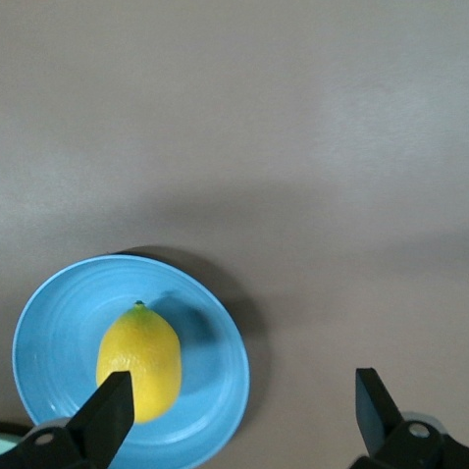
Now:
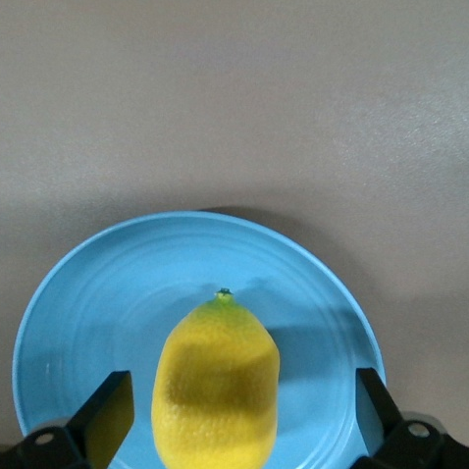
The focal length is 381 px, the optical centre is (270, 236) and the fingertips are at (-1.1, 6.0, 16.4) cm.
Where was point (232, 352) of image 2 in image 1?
[140, 340]
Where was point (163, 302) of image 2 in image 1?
[108, 311]
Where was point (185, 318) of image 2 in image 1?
[115, 321]
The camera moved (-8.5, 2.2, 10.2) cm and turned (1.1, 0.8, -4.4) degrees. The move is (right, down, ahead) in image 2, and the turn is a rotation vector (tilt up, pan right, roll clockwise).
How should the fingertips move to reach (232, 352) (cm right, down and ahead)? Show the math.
Match in image 1: (140, 340)
Lens distortion: small
Corrected for the turn = (140, 340) rotated by (-1.1, -0.8, 4.4) degrees = (125, 338)
Shift in x = 125 - 232 = -107 px
Pixels from centre = 125 - 270 = -145 px
Depth = (focal length · move right - pixels from centre · move ahead) / shift = (381 · (-8.5) - (-145) · 10.2) / (-107) = (-3238.5 - (-1479)) / (-107) = -1759.5 / (-107) = 16.4 cm
Right of the camera = (x - centre x) · depth / focal length = (232 - 270) · 16.4 / 381 = -1.6 cm
Down from the camera = (y - centre y) · depth / focal length = (352 - 236) · 16.4 / 381 = 5.0 cm
Offset = (right, down, depth) - fingertips = (-1.6, 5.0, 16.4) - (-1.1, 6.0, 16.4) = (-0.5, -1.0, 0.0) cm
If I closed now, would that point be between the fingertips? yes
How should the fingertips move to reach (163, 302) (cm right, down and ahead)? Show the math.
Match in image 1: (108, 311)
Lens distortion: small
Corrected for the turn = (108, 311) rotated by (-1.1, -0.8, 4.4) degrees = (95, 306)
Shift in x = 95 - 163 = -68 px
Pixels from centre = 95 - 270 = -175 px
Depth = (focal length · move right - pixels from centre · move ahead) / shift = (381 · (-8.5) - (-175) · 10.2) / (-68) = (-3238.5 - (-1785)) / (-68) = -1453.5 / (-68) = 21.4 cm
Right of the camera = (x - centre x) · depth / focal length = (163 - 270) · 21.4 / 381 = -6.0 cm
Down from the camera = (y - centre y) · depth / focal length = (302 - 236) · 21.4 / 381 = 3.7 cm
Offset = (right, down, depth) - fingertips = (-6.0, 3.7, 21.4) - (-1.1, 6.0, 16.4) = (-4.9, -2.3, 5.0) cm
If I closed now, would that point be between the fingertips? no
